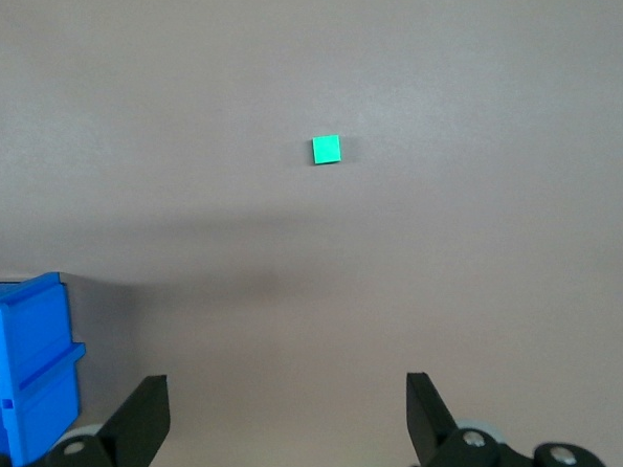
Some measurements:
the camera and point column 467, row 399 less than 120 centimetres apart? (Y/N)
Y

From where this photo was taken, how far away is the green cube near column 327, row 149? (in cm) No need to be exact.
The green cube near column 327, row 149 sits about 54 centimetres away.

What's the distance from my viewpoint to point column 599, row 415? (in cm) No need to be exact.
The depth is 63 centimetres.

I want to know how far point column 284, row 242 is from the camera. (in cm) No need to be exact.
It's 60 centimetres away.

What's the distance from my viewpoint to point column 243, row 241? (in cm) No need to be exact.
Estimated at 60 centimetres.

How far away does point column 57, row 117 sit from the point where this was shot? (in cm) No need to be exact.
I'd estimate 58 centimetres.

